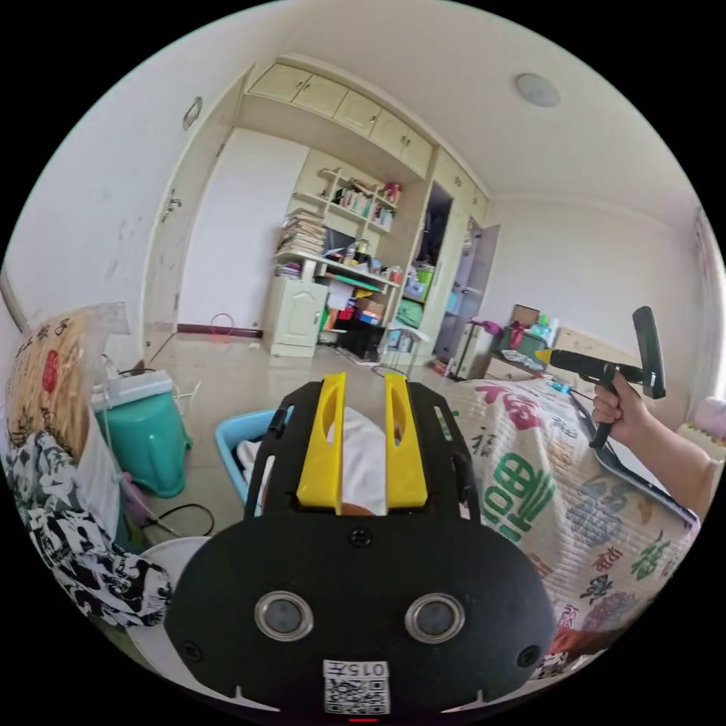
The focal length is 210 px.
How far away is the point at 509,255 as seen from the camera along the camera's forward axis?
268.1 cm

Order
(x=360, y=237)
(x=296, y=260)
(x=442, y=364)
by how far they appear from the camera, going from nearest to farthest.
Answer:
(x=296, y=260), (x=360, y=237), (x=442, y=364)

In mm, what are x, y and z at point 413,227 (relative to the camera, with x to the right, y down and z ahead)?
(644, -1915, 2441)

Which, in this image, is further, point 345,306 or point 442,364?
point 442,364

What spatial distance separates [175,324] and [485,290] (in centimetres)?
448.7

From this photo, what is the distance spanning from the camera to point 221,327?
7.436 feet

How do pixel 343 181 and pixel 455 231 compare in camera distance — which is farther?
pixel 455 231

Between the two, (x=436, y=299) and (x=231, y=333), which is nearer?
(x=231, y=333)

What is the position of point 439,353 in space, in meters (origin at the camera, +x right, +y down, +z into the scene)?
(1.287, -0.291, 3.583)

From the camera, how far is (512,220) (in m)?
2.531

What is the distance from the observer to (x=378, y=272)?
2.684 m

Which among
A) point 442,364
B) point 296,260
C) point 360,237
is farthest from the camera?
point 442,364

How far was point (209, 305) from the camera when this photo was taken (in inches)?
82.00

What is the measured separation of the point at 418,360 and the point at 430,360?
30.6 cm

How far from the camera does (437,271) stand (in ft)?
9.327

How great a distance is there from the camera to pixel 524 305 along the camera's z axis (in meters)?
2.582

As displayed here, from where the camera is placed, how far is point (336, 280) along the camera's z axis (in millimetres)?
2430

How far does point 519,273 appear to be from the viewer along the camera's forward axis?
2.597 metres

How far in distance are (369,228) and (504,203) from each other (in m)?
2.581

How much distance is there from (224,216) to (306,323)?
1.666 meters

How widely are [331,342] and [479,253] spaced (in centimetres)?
296.1

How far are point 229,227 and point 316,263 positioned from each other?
3.899 feet

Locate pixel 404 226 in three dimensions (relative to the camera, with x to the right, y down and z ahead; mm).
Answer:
(548, -1980, 2521)
